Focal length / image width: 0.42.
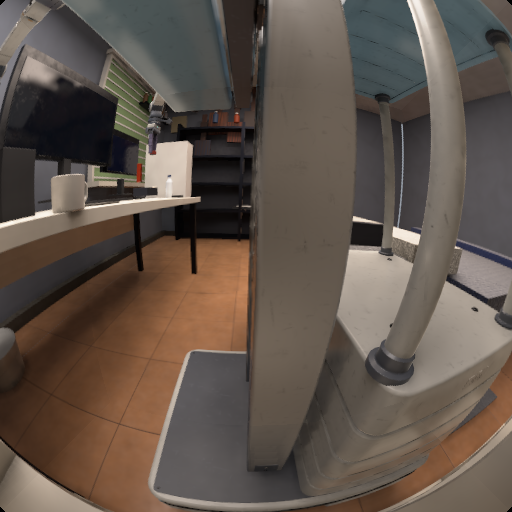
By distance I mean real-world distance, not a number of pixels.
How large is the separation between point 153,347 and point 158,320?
27.3 cm

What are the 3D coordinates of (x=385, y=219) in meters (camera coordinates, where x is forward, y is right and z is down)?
(0.565, 0.391, -0.110)

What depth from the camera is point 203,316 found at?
4.394 feet

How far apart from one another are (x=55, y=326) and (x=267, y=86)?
5.477 ft

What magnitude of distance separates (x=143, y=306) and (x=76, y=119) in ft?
4.309

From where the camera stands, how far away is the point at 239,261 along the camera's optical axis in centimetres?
251.6

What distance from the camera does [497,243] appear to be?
5.230 feet

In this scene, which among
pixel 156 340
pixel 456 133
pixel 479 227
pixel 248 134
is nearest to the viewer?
pixel 456 133

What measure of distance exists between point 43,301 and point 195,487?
5.596ft

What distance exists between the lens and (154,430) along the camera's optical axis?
1.745ft

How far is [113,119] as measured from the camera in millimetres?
1086

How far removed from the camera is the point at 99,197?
187.5 cm

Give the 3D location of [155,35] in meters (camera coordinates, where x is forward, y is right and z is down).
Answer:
(0.168, -0.145, -0.317)

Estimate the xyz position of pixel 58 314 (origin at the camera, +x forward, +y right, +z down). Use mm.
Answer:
(1062, -1436, 425)

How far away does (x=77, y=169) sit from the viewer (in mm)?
1434

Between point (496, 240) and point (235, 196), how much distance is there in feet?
14.063

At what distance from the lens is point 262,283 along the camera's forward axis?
17.5cm

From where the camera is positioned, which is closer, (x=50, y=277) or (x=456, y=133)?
(x=456, y=133)

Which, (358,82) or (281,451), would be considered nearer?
(281,451)

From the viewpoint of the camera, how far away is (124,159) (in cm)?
138.7

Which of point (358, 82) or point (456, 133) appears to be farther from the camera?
point (358, 82)

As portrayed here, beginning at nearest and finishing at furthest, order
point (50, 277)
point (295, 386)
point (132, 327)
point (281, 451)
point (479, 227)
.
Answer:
point (295, 386) < point (281, 451) < point (132, 327) < point (50, 277) < point (479, 227)

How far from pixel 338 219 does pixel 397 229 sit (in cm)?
130.8
